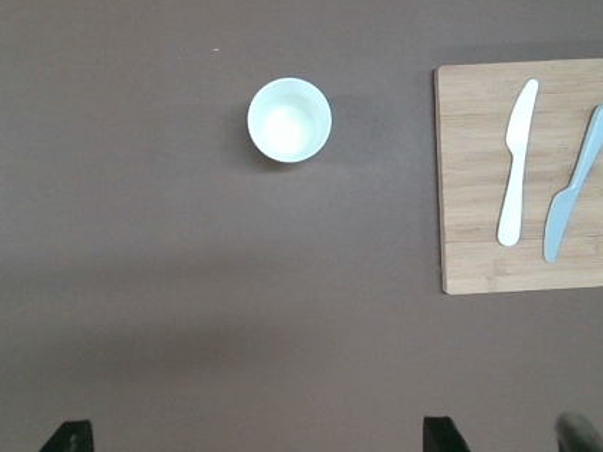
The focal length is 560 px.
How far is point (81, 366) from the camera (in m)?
0.597
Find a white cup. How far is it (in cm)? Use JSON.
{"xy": [289, 120], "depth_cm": 56.9}
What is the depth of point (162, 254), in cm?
59.2
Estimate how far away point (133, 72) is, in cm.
58.3
